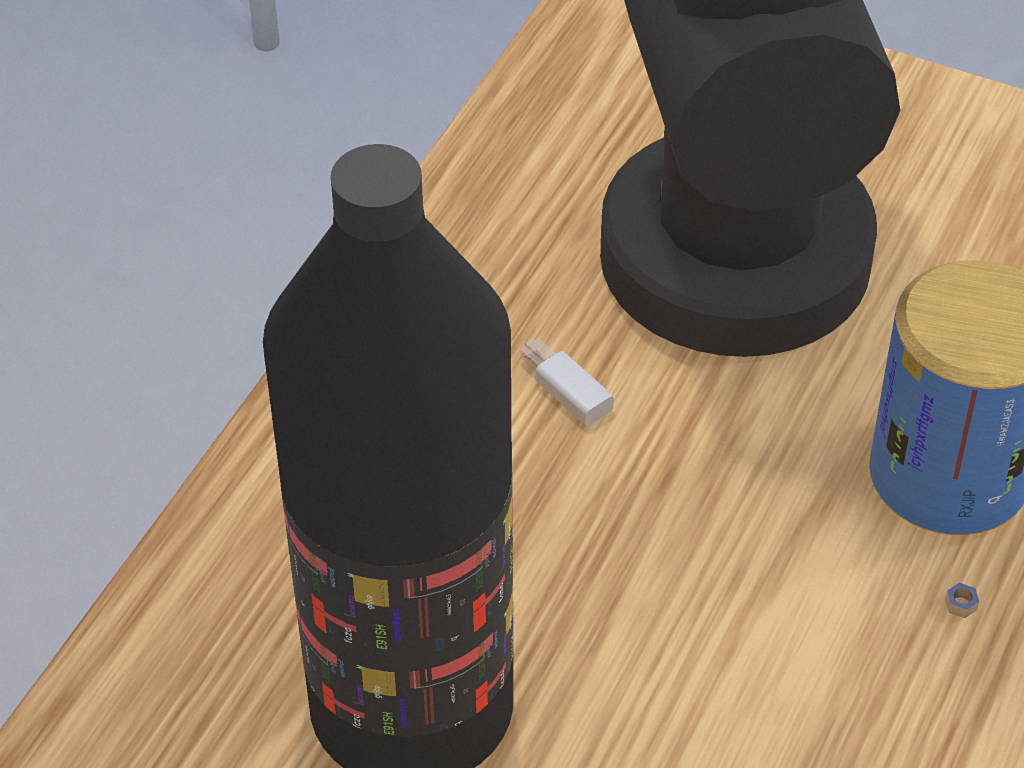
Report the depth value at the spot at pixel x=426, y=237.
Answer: 78.1 cm.
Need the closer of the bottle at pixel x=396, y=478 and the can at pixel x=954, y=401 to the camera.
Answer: The bottle.
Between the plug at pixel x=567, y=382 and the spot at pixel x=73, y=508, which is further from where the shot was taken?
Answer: The spot at pixel x=73, y=508.
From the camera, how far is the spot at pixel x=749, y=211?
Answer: 108.7 cm.
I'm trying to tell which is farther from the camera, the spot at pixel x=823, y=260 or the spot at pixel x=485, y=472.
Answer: The spot at pixel x=823, y=260.
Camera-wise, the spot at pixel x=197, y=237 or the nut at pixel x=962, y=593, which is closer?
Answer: The nut at pixel x=962, y=593.
